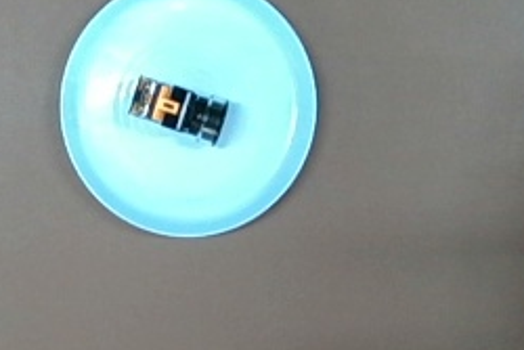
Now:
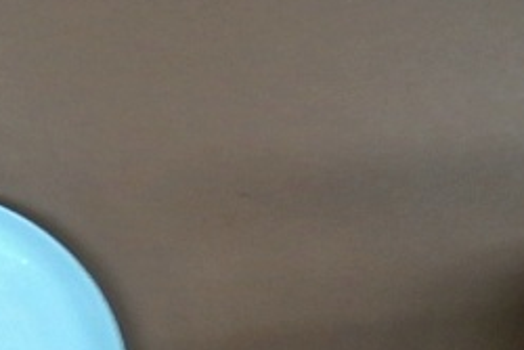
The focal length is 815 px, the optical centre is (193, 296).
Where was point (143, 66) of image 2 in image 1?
out of view
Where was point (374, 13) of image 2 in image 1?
out of view
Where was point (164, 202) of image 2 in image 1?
out of view
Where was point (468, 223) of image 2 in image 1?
out of view
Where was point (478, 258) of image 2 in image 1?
out of view
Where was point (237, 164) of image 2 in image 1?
out of view
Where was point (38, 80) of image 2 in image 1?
out of view
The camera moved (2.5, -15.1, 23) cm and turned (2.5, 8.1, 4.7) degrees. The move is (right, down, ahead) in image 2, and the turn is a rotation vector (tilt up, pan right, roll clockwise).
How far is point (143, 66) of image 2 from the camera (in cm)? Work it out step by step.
In image 1: out of view, so can't triangulate
Estimated depth ≈ 36.6 cm
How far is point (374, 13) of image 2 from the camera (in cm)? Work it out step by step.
In image 1: out of view, so can't triangulate
Estimated depth ≈ 37.5 cm
